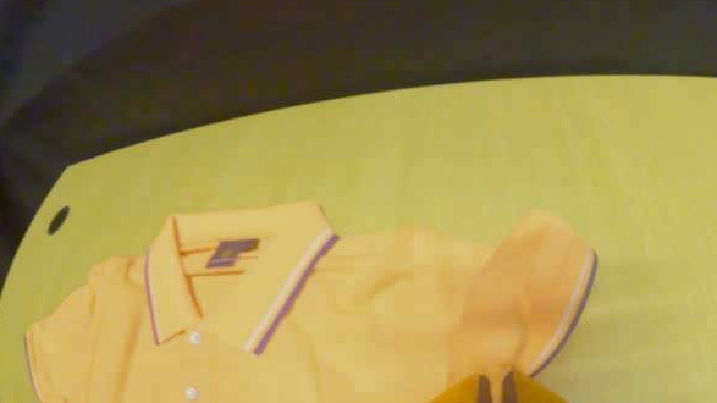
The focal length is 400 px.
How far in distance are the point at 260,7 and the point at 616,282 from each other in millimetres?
482

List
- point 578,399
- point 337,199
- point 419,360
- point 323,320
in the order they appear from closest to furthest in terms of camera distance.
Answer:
point 578,399, point 419,360, point 323,320, point 337,199

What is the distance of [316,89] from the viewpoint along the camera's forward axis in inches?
18.81

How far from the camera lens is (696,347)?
0.13m

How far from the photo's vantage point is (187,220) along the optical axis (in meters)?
0.35

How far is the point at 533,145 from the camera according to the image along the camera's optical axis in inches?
11.96

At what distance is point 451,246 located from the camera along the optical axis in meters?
0.25

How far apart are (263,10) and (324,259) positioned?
352mm

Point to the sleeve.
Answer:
[527,299]

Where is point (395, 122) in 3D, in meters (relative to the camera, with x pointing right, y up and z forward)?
(0.035, 0.091, 0.395)

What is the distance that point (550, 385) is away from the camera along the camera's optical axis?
158 mm

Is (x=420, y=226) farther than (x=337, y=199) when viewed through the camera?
No

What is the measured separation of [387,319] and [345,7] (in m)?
0.37

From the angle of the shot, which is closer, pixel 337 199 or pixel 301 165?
pixel 337 199

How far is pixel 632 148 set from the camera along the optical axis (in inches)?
10.36

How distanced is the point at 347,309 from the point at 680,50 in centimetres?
46.2

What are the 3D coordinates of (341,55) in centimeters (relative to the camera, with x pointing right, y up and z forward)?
(-3.1, 19.4, 44.0)

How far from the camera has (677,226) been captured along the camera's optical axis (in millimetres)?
194
